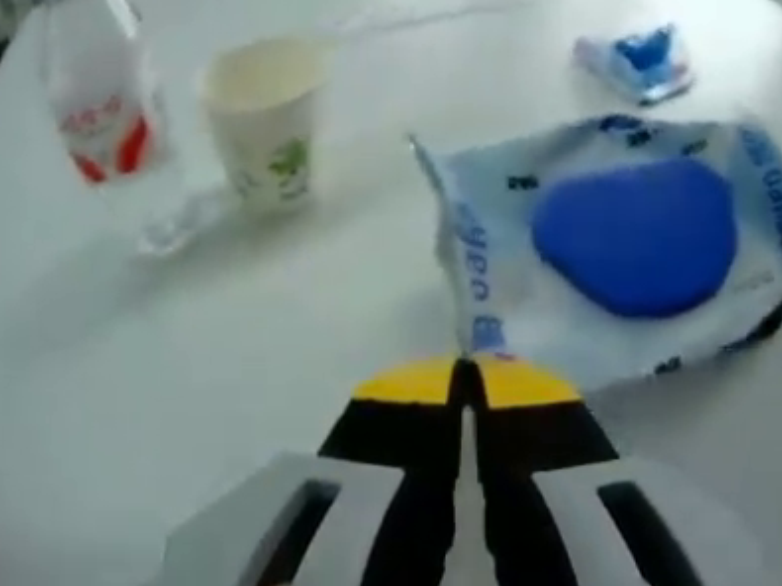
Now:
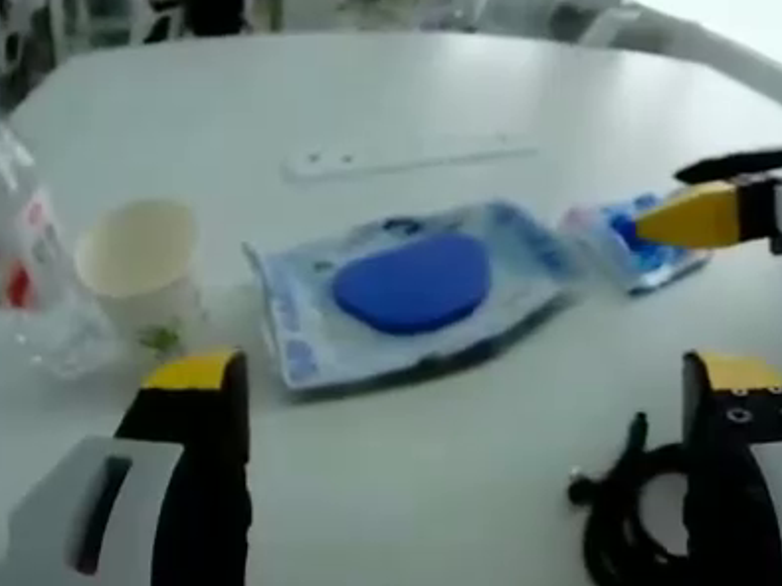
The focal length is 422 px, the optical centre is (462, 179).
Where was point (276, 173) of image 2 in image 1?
[309, 39]
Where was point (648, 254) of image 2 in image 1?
[644, 75]
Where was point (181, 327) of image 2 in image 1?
[308, 143]
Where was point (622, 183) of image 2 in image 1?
[606, 27]
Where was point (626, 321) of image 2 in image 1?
hidden
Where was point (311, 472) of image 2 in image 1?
hidden
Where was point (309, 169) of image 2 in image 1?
[339, 31]
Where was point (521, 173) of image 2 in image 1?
[522, 20]
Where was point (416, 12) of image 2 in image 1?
out of view
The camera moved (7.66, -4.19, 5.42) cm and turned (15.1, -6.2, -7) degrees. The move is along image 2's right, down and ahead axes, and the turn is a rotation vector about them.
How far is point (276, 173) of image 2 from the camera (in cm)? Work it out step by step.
In image 1: (309, 39)
Lens distortion: too large to triangulate
Depth: about 36.4 cm
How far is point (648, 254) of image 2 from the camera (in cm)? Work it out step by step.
In image 1: (644, 75)
Lens distortion: too large to triangulate
Depth: about 33.5 cm
